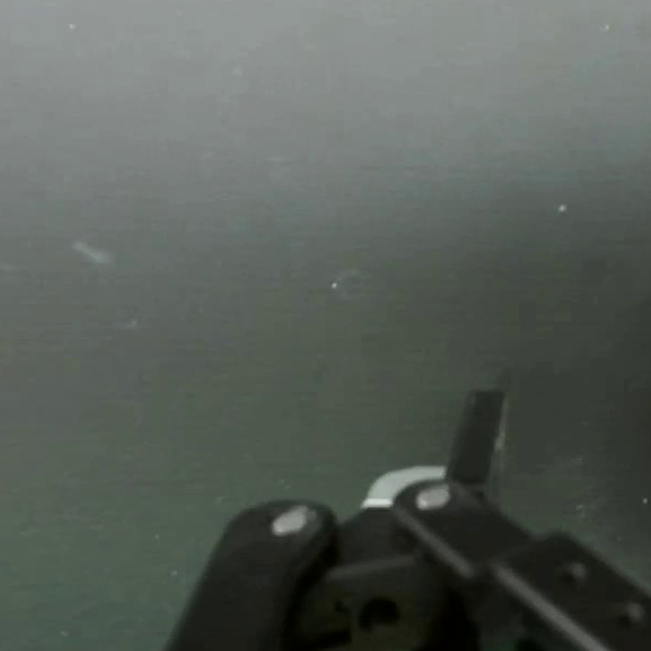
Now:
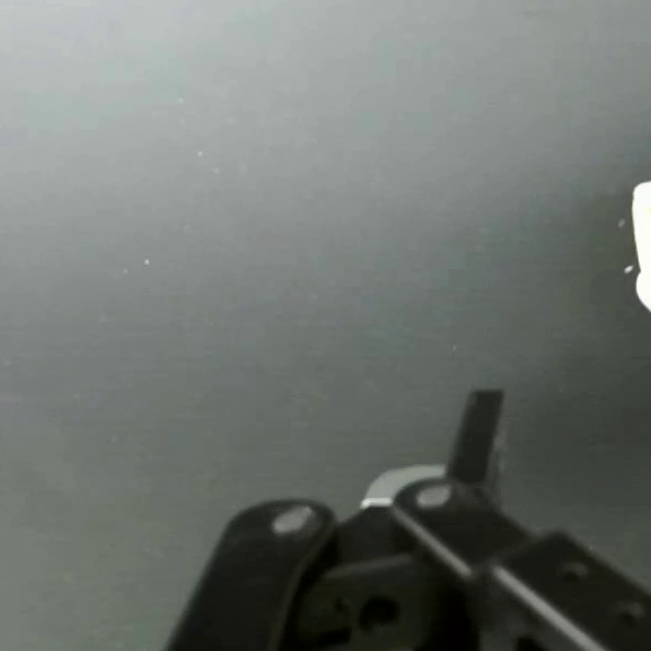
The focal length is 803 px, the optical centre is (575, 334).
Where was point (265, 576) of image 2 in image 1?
on the gripper
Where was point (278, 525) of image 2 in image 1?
on the gripper
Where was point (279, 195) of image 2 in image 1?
out of view
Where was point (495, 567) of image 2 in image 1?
on the gripper
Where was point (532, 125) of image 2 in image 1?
out of view
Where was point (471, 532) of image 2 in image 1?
on the gripper
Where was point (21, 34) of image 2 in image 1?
out of view
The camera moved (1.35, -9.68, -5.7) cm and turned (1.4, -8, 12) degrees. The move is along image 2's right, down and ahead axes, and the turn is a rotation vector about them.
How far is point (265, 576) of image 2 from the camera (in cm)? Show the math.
Same point in image 1: it moves with the camera, so can't triangulate
Depth by eye ~ 9.7 cm
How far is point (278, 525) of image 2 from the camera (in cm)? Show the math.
Same point in image 1: it moves with the camera, so can't triangulate
Depth by eye ~ 10.5 cm
